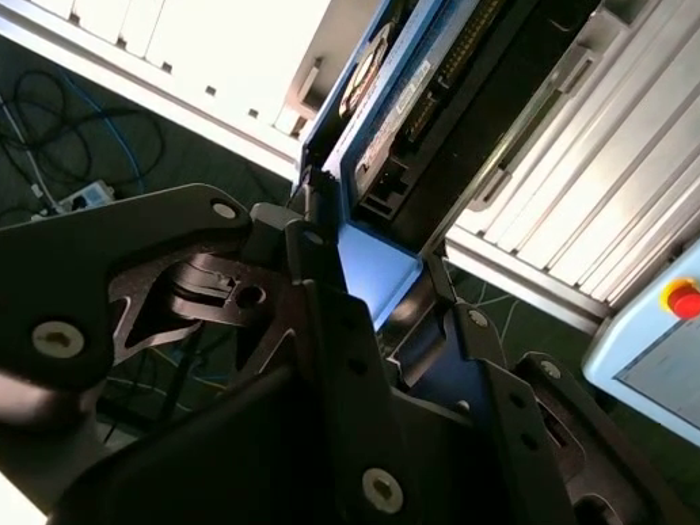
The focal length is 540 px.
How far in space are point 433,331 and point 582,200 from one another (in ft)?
1.40

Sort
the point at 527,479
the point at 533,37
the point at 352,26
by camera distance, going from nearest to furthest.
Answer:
the point at 527,479 < the point at 533,37 < the point at 352,26

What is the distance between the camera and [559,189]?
0.49 meters

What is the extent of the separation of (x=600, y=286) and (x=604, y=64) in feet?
0.71

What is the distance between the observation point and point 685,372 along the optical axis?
0.55 m

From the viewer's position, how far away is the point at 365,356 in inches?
3.41

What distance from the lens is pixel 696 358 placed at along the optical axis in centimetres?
54.4

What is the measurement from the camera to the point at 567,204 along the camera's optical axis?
502mm

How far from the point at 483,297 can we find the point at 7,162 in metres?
1.31

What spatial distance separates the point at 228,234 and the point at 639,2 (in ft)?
1.34

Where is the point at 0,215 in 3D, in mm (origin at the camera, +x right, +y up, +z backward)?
(-916, 125, -1370)

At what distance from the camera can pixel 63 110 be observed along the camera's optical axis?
126.0cm

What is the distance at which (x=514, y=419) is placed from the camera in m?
0.09

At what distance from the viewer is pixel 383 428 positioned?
75 millimetres

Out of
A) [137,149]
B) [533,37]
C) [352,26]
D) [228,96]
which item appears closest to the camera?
[533,37]

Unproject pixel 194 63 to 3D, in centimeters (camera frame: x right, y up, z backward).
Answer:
(-12.8, 16.4, -43.8)

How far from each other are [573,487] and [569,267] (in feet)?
1.52

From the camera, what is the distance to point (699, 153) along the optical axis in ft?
1.58

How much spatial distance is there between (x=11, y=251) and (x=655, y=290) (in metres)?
0.55

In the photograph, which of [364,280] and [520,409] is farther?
[364,280]

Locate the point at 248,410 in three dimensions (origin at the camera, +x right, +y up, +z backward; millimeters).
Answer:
(-14, -21, -75)

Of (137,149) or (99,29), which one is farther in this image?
(137,149)

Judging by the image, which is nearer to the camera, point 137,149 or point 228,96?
point 228,96
